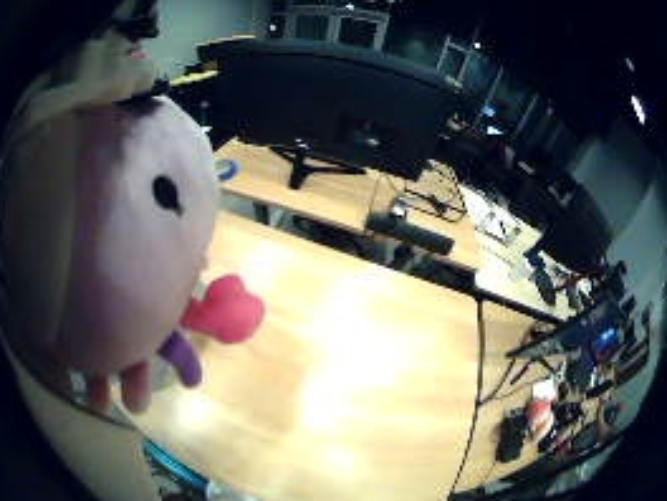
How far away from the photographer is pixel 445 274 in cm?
128.6

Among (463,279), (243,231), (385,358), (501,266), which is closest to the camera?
(385,358)

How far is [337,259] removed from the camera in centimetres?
59.5

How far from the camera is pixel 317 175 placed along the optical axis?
28.14 inches

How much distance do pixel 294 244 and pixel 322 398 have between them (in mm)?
440

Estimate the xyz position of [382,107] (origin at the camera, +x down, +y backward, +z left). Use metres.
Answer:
(-0.399, -0.437, -0.142)

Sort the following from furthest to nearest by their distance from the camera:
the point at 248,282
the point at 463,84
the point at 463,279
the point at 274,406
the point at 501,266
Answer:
the point at 463,84, the point at 463,279, the point at 501,266, the point at 248,282, the point at 274,406

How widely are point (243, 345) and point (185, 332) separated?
16.7cm

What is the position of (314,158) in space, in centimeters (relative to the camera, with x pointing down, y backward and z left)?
(-40.7, -77.9, 8.4)

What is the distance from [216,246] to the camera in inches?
21.59

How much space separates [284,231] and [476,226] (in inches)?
52.82

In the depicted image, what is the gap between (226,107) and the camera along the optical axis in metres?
0.537

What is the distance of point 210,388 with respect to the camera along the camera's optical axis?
338 millimetres

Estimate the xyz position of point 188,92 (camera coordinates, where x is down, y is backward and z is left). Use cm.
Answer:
(-183.3, -138.5, 172.3)

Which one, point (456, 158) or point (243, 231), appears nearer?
point (243, 231)

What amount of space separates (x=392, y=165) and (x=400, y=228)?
22.2 cm

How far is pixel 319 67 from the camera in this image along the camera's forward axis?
1.245 feet

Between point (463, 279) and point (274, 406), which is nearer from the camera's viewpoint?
point (274, 406)

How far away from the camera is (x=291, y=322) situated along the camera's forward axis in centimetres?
46.9

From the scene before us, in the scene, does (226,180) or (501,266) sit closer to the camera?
(226,180)

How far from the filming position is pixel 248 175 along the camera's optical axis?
0.663 meters

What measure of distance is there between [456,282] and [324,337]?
123.4 centimetres

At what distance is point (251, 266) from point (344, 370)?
38.1 cm
